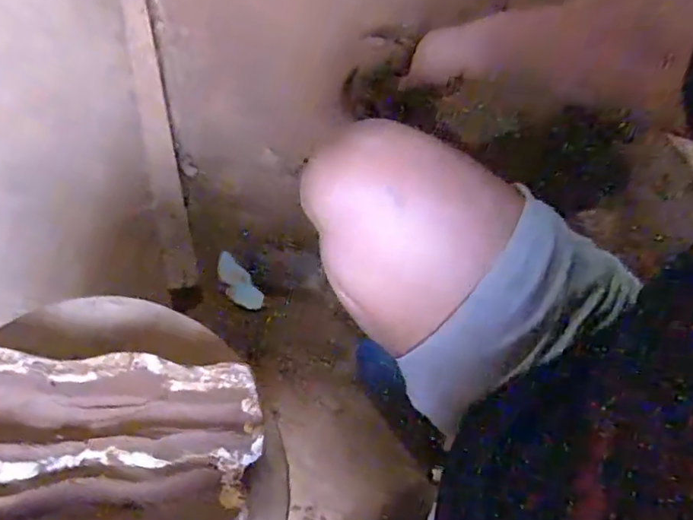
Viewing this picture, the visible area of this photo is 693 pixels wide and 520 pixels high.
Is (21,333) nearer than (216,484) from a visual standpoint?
No

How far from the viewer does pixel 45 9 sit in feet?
3.204

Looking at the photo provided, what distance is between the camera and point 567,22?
663mm

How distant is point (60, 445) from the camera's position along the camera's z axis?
463 mm

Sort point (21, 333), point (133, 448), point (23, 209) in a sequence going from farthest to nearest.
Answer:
point (23, 209) > point (21, 333) > point (133, 448)

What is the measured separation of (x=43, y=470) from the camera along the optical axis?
17.76 inches

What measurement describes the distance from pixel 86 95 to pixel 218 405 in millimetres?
743

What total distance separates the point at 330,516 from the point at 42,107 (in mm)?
865

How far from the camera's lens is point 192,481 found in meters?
0.461

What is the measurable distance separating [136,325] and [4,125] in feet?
2.053

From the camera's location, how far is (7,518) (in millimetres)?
424

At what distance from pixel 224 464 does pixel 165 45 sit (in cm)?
82.8

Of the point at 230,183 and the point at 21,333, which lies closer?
the point at 21,333

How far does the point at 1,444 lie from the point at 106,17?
847 mm

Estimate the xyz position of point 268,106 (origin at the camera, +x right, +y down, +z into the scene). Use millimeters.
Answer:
(-146, -265, 969)

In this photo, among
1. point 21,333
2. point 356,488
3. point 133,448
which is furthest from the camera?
point 356,488

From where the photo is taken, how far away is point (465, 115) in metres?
0.752

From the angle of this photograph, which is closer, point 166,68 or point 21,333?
point 21,333

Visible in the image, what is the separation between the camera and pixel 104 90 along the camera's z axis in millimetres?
969

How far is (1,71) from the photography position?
37.51 inches

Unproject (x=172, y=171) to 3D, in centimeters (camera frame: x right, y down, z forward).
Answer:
(-31.5, -15.7, 94.6)

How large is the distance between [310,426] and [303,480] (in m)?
0.079

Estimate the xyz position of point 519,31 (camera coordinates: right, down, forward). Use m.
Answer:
(0.185, -0.254, 0.685)
